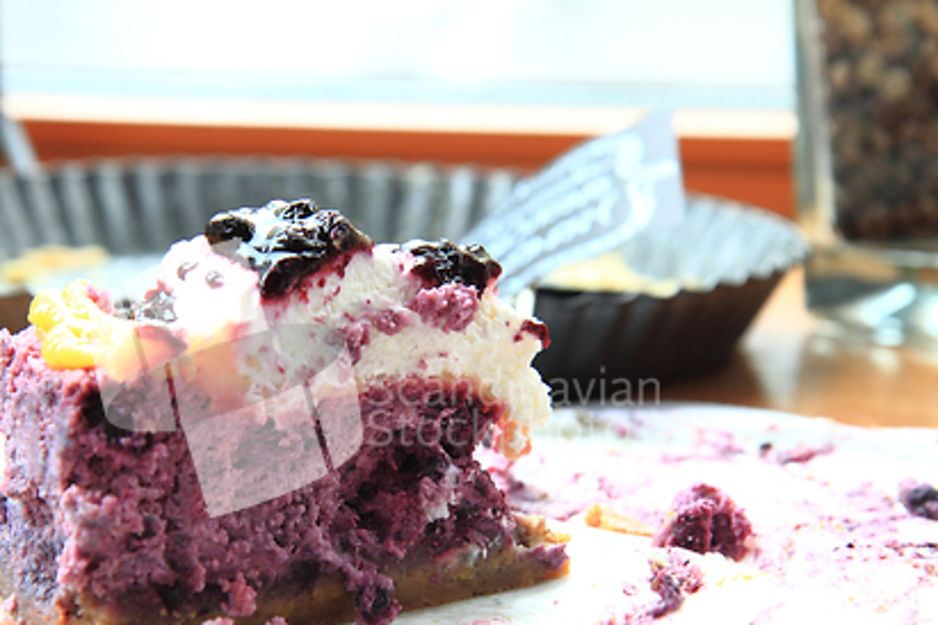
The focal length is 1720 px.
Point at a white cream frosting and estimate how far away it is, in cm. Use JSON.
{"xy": [357, 302], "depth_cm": 32.6}
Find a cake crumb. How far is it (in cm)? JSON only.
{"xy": [706, 523], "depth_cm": 34.8}
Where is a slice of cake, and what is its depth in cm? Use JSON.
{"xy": [268, 434], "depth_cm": 32.3}
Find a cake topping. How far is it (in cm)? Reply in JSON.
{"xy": [286, 240], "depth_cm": 31.8}
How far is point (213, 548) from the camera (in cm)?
32.1
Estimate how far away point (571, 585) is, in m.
0.343
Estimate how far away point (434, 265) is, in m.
0.332
